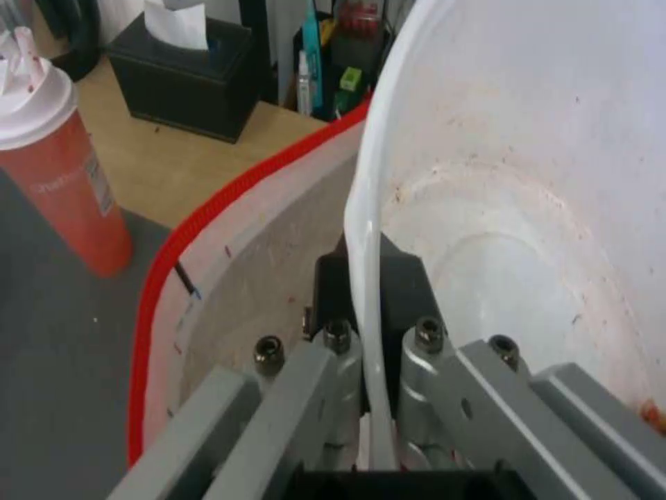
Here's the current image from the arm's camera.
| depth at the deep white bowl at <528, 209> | 18.7 centimeters |
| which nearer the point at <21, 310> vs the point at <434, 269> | the point at <434, 269> |
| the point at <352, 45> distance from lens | 99.2 centimeters |
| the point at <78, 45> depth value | 60.6 centimeters |
